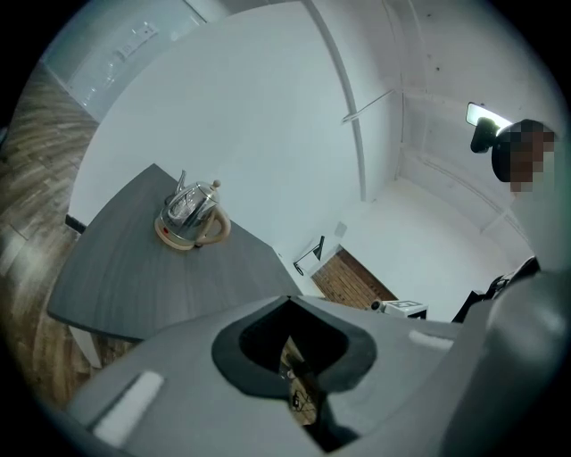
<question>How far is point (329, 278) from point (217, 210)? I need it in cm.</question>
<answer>It comes to 189.3 centimeters.</answer>
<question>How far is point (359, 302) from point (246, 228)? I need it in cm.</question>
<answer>It comes to 168.5 centimeters.</answer>
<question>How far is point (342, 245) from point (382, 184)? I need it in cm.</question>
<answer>It comes to 116.7 centimeters.</answer>
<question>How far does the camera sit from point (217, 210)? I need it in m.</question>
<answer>Its depth is about 0.388 meters.</answer>
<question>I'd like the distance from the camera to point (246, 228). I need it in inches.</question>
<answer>Point (246, 228) sits about 43.4 inches away.</answer>
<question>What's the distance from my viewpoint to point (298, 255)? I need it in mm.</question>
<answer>Approximately 1792 millimeters.</answer>
